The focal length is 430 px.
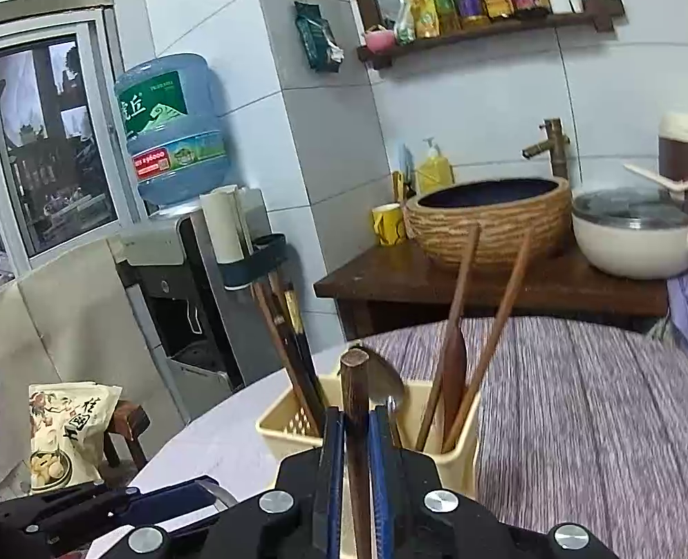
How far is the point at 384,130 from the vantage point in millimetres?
1285

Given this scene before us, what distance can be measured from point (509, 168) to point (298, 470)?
117.6cm

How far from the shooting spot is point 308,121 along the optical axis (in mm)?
1032

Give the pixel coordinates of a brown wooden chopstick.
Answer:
(364,554)

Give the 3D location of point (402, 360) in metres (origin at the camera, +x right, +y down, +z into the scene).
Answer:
(0.084, 0.115, 0.598)

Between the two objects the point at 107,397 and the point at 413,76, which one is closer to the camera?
the point at 107,397

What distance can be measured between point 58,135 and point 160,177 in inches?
17.32

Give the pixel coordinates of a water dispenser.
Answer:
(188,277)

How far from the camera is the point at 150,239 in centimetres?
99.6

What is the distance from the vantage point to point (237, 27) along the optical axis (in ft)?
3.096

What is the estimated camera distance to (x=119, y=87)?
0.905 m

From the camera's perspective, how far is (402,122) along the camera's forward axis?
123.9 cm

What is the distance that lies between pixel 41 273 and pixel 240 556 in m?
1.176

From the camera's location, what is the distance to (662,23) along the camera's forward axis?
0.687 metres

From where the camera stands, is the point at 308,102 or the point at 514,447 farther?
the point at 308,102

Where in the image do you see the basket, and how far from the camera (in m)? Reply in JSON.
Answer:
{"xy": [465, 464], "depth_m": 0.227}

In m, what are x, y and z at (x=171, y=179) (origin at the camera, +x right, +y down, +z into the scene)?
(-0.429, -0.252, 0.981)

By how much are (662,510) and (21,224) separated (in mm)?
1381

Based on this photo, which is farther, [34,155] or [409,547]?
[34,155]

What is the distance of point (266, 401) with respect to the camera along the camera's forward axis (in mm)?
583
